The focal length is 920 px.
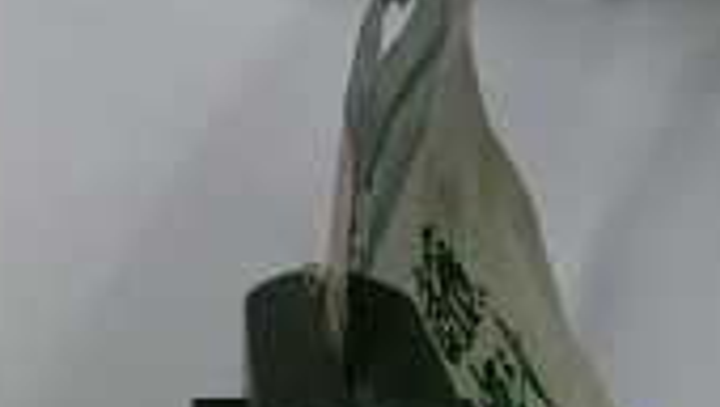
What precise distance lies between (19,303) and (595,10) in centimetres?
23.6

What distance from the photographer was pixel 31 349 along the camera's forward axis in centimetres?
29.0

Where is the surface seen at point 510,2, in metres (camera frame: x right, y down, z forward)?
(0.055, -0.076, 0.373)

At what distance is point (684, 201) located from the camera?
307 millimetres

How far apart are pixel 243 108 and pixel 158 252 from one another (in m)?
0.070

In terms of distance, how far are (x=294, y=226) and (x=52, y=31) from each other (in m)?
0.159

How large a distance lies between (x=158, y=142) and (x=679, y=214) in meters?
0.181

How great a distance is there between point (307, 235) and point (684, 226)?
4.62 inches

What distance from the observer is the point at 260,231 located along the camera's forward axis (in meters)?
0.314

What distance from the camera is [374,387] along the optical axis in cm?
8.9

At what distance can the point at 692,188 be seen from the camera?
309 mm

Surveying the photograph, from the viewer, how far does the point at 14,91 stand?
1.221 ft

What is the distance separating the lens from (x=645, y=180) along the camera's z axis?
12.34 inches

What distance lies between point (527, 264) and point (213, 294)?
5.77 inches

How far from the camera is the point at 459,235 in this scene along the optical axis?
0.163 meters

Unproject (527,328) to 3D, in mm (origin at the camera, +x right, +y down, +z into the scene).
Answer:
(30, 23, 173)

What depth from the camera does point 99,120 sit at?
1.166 feet

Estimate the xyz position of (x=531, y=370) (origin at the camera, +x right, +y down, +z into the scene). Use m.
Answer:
(0.030, 0.031, 0.171)
